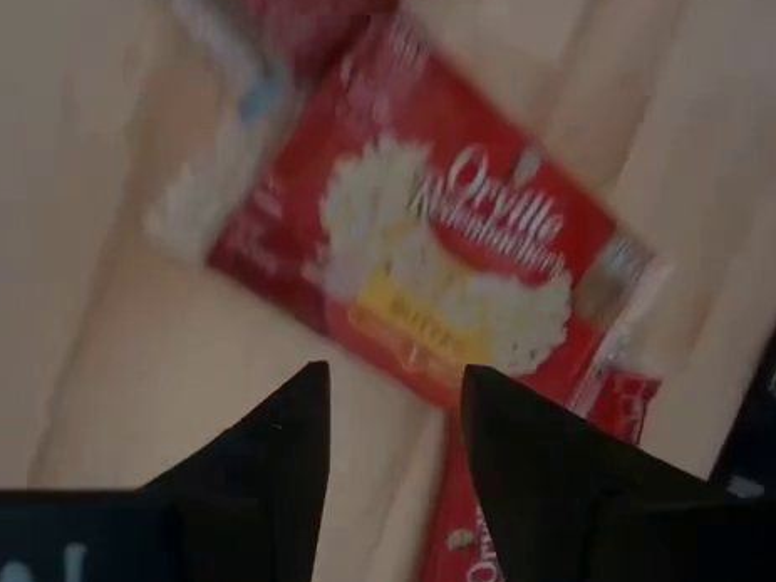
Prompt: the move, not forward, that aims the claw at the popcorn bag at pixel (x=413, y=230)?
Response: right by 1.1 centimeters / up by 1.0 centimeters

Prompt: How far does the hand need to go straight ahead to be even with the popcorn bag at pixel (x=413, y=230)?
Response: 9.6 centimeters

